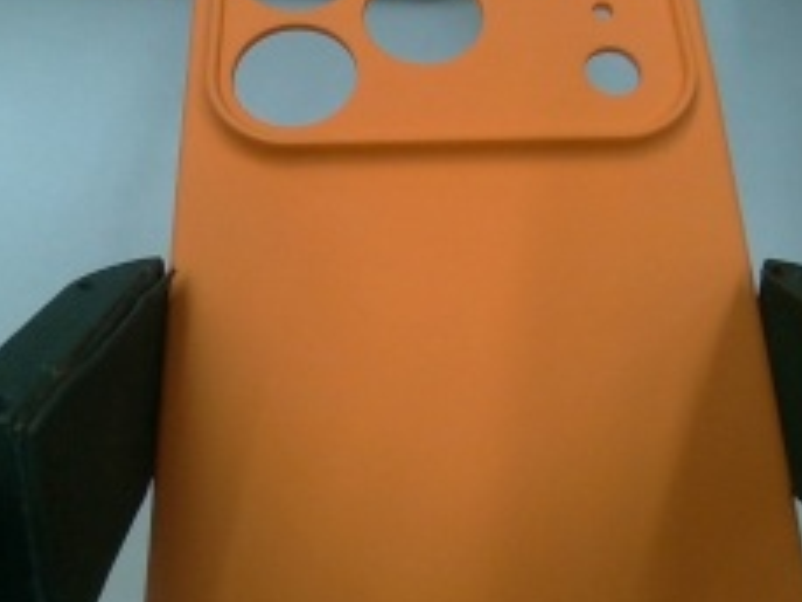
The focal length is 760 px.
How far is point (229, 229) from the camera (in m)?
0.09
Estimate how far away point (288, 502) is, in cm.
7.9
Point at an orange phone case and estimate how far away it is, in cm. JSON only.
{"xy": [474, 484], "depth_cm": 7.9}
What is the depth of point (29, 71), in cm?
27.8
